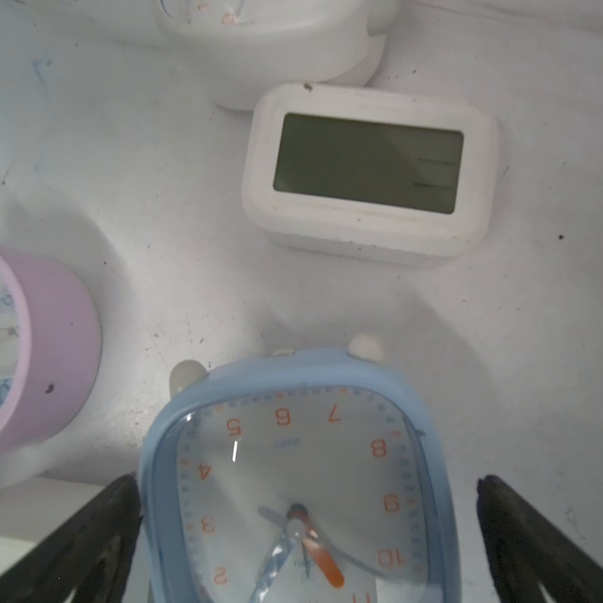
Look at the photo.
(1) The white alarm clock at (369, 168): offset from the fingertips, in the hand frame, in millimeters?
Solution: Right by 21 mm, up by 73 mm, forward by 67 mm
